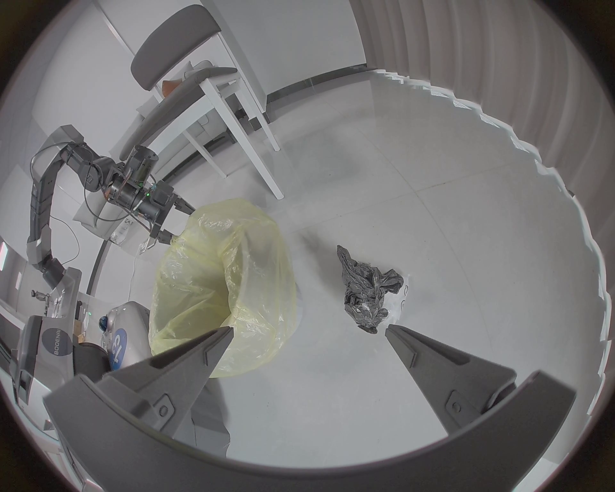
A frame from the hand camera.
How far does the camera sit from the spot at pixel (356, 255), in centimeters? 38.8 cm
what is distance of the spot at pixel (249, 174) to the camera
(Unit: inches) 29.4 in
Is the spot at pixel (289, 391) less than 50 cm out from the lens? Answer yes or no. yes
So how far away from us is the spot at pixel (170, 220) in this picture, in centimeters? 89.6 cm
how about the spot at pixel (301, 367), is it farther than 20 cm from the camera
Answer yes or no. yes
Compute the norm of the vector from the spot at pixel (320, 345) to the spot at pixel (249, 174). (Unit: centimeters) 77.2 cm
